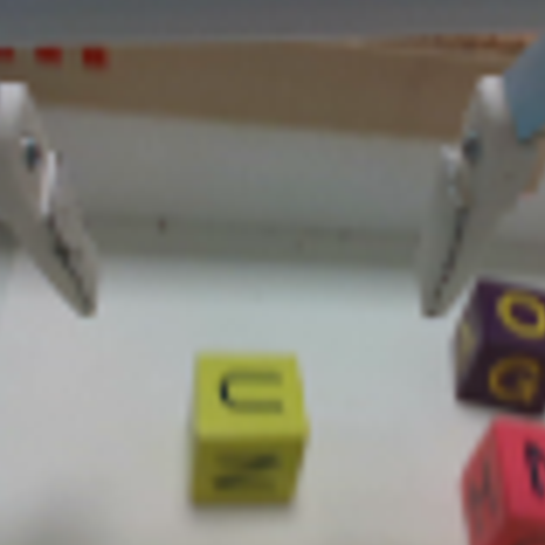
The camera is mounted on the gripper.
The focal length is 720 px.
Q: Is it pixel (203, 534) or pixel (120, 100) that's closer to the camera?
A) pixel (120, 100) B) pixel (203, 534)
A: B
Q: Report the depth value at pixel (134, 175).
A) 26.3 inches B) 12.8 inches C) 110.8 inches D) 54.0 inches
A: B
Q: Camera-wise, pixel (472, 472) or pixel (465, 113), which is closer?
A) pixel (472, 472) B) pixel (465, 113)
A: A
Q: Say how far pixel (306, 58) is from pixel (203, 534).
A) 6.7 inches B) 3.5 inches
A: A
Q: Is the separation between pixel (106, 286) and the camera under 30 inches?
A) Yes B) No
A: A
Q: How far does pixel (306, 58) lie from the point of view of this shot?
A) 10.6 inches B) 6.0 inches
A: A
